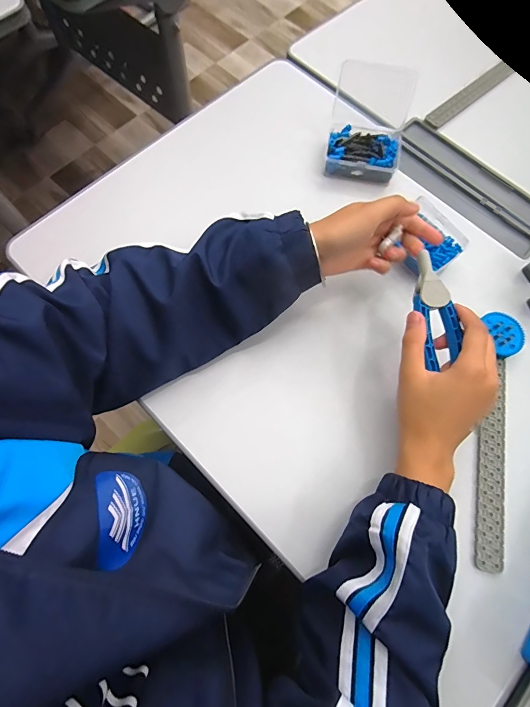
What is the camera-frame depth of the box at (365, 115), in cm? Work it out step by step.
Edge pixels: (381, 64), (358, 180)
Physical span parallel to the image plane ≈ 15.1 cm
Span in the image = √((381 - 358)² + (180 - 64)²) = 118 px
Focal length ≈ 360 px
Depth = focal length × physical span / span in the image = 360 × 15.1 / 118 = 46.1 cm
